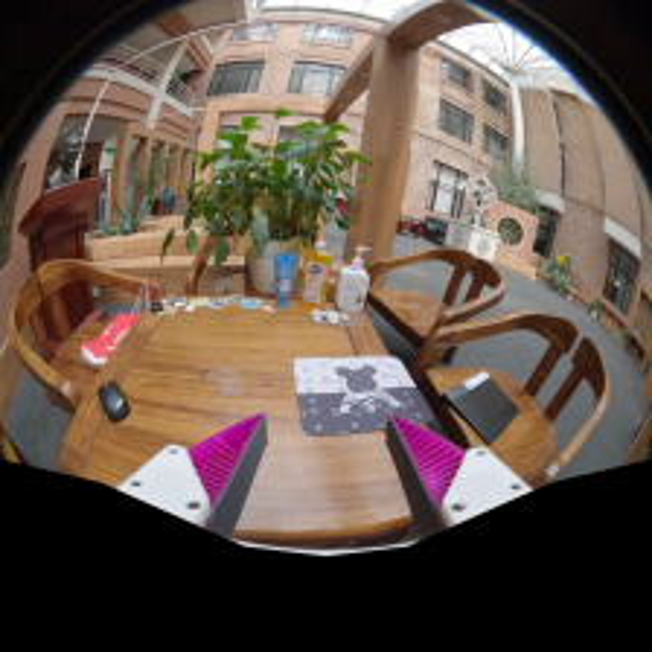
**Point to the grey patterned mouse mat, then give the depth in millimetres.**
[356, 391], 482 mm

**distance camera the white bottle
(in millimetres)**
735 mm

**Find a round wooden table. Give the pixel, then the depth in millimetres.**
[205, 374], 459 mm

